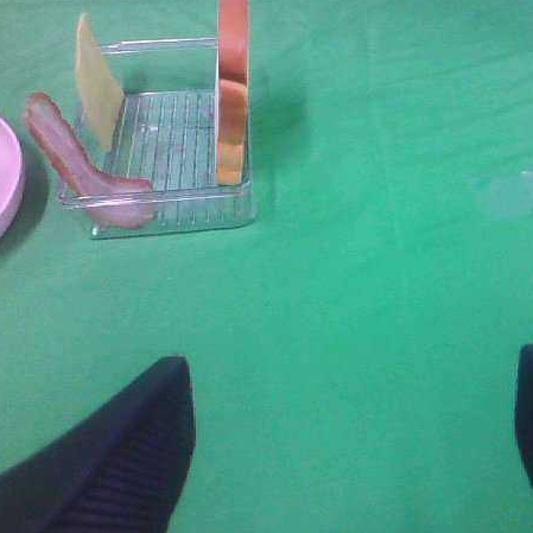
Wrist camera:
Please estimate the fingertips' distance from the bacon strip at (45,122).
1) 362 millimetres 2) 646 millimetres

1

